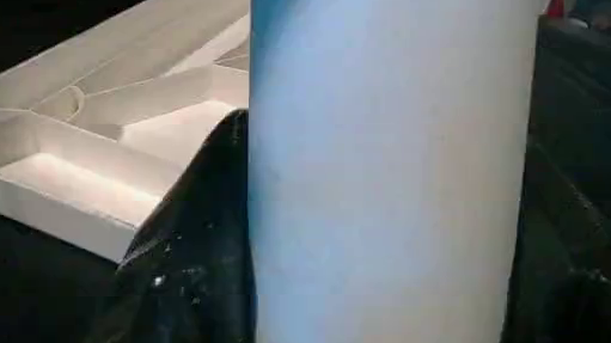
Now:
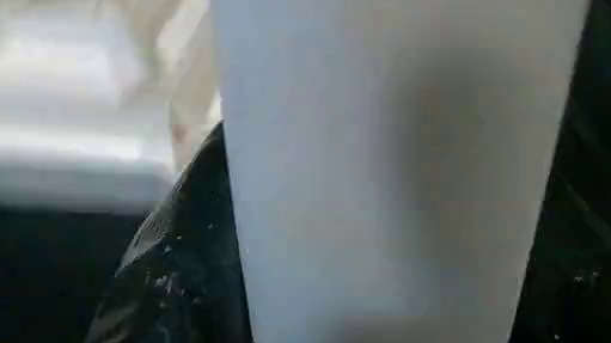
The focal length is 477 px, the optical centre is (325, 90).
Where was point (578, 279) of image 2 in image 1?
on the gripper
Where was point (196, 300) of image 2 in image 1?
on the gripper
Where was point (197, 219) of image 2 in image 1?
on the gripper
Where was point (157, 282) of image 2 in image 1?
on the gripper
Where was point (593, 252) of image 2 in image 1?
on the gripper
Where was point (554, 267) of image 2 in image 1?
on the gripper
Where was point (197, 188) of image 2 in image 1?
on the gripper
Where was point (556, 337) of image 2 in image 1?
on the gripper
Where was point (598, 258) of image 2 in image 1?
on the gripper
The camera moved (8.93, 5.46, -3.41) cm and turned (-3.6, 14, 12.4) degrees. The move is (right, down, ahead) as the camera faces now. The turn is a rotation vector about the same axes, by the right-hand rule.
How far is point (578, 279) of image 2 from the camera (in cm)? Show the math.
Same point in image 1: it moves with the camera, so can't triangulate
Estimated depth ~ 6.2 cm
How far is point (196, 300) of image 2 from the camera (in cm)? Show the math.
Same point in image 1: it moves with the camera, so can't triangulate
Estimated depth ~ 5.9 cm
